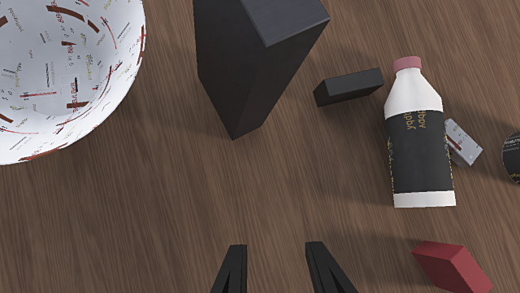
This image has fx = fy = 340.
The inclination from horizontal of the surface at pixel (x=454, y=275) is 89°.
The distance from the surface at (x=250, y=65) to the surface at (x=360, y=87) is 215 mm.
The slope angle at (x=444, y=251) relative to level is 90°.
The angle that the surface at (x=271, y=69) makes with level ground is 90°.
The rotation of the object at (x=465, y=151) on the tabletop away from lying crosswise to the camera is 44°.
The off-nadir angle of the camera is 13°.
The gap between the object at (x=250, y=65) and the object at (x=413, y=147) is 142 mm.
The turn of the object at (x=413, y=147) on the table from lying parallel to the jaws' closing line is 90°.
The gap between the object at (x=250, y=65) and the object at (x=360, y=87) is 73 mm.
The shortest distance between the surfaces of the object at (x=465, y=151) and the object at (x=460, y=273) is 103 mm.
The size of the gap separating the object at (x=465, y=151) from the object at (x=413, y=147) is 8 mm.
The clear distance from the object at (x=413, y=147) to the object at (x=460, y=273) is 39 mm.
